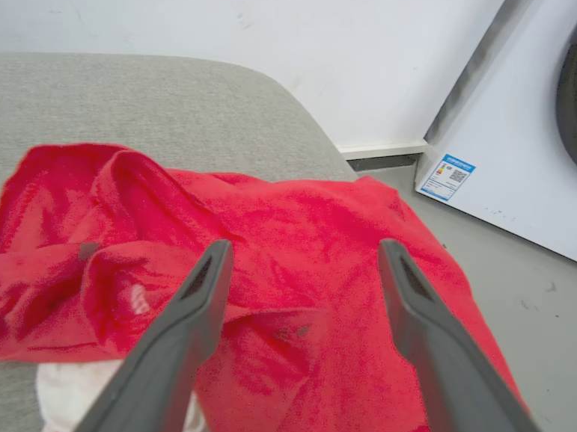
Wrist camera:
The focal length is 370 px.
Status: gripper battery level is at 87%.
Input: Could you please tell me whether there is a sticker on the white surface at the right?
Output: Yes, there is a sticker on the white surface at the right.
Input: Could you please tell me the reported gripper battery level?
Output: 87%
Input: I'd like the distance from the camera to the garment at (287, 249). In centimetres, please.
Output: 16.7 cm
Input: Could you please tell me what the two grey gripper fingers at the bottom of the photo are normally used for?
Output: Grasping and holding objects
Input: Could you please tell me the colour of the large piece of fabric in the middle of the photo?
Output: Bright red
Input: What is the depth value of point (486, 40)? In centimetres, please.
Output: 67.5 cm
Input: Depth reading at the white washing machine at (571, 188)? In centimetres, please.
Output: 69.5 cm
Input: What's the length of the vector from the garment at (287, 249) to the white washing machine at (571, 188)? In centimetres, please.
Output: 77.4 cm
